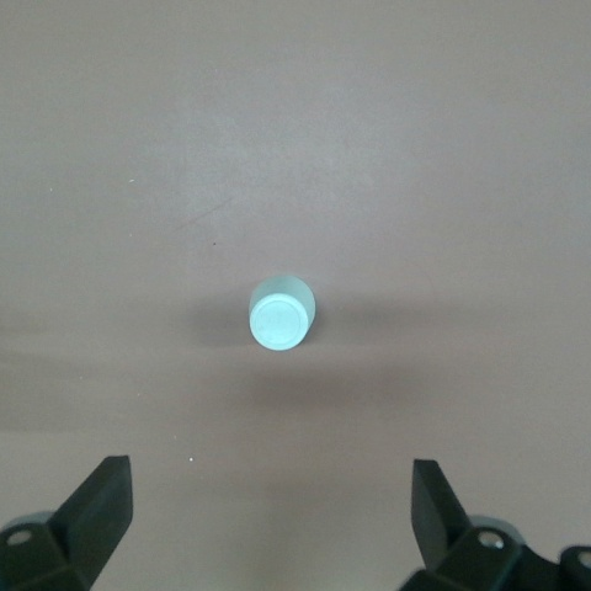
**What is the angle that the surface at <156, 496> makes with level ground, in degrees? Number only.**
0

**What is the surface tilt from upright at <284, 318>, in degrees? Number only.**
77

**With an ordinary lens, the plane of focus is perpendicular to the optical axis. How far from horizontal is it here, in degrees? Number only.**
8

